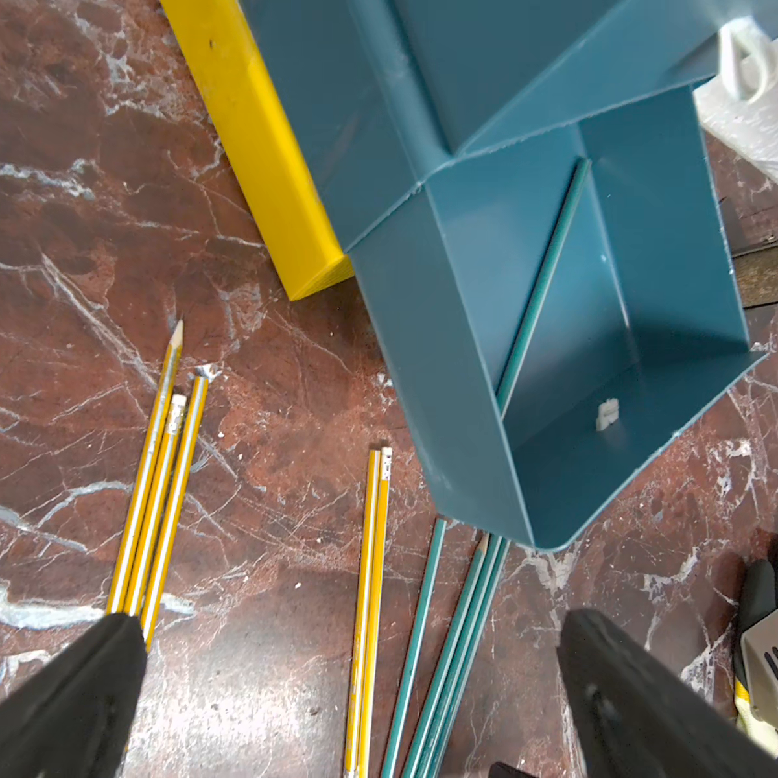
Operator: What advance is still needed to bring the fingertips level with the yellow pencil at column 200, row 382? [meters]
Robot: 0.145
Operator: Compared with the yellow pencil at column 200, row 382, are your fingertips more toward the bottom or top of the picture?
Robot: bottom
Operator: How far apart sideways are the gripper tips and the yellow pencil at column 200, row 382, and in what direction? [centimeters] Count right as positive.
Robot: -8.0
